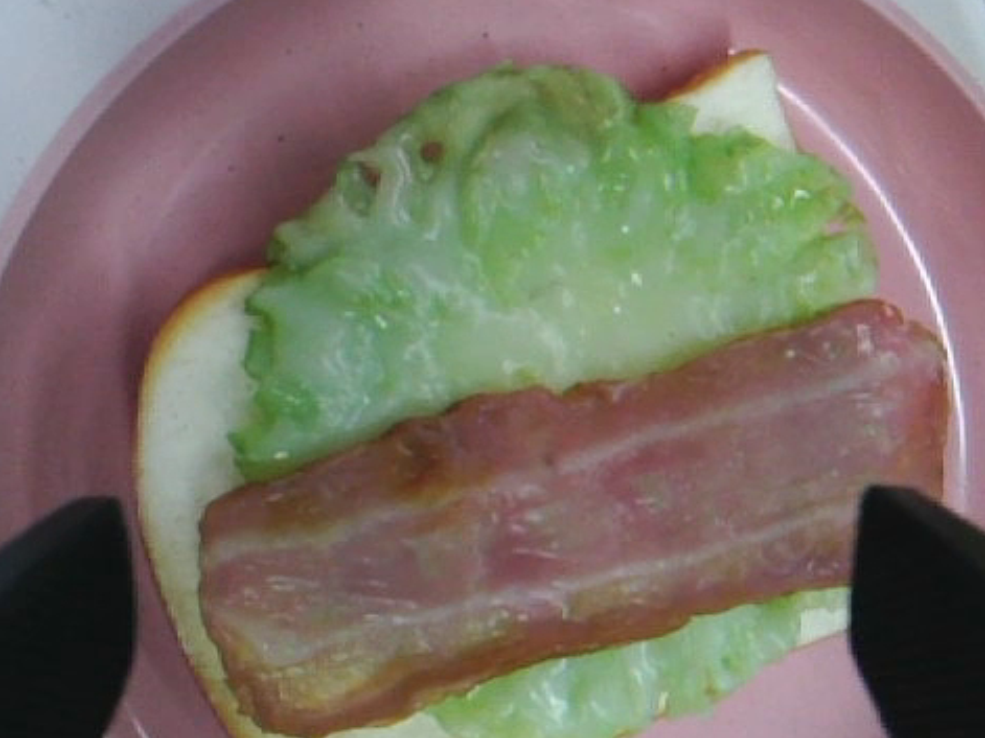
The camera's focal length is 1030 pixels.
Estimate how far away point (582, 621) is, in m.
0.17
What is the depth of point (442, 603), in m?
0.17
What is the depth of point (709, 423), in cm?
18.2
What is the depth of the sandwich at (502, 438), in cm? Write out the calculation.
Physical size: about 13.7 cm
Edge pixels: (176, 625), (866, 231)
Size in the image = sqrt((866 - 176)^2 + (625 - 231)^2) = 795 px
Distance from the camera = focal length * physical size / size in the image = 1030 * 13.7 / 795 = 17.7 cm
